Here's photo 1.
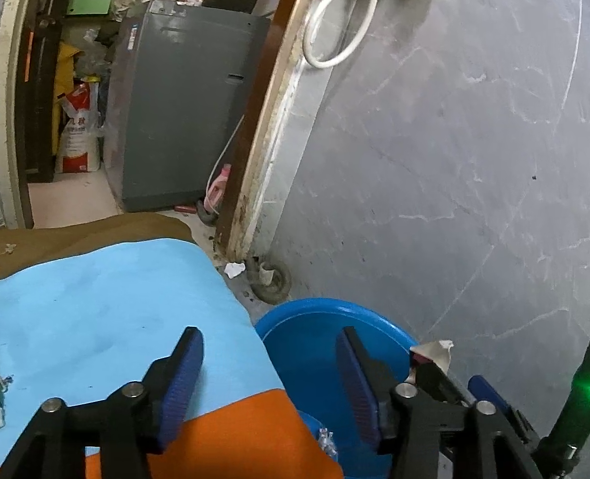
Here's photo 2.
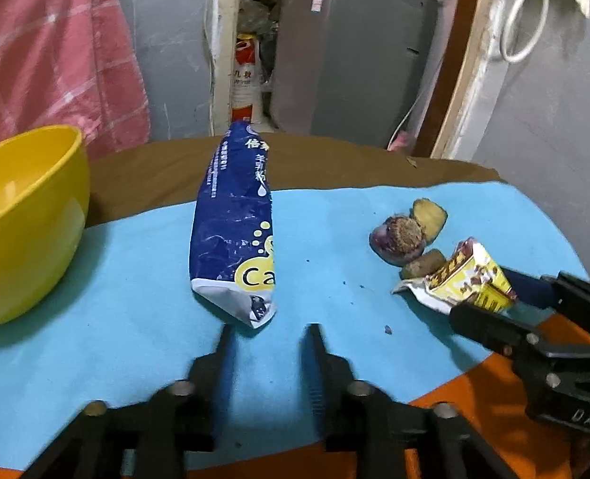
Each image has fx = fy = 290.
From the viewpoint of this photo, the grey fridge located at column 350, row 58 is 35.9 in away.
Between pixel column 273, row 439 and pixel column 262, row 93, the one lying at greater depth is pixel column 262, row 93.
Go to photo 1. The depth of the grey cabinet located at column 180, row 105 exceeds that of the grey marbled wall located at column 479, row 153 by 17.3 in.
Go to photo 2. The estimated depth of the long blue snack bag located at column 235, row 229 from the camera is 5.7 in.
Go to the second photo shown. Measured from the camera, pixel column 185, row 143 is 9.2 in away.
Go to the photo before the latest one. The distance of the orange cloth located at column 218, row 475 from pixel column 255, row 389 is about 2.1 in.
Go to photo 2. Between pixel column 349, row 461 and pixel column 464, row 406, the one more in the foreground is pixel column 349, row 461.
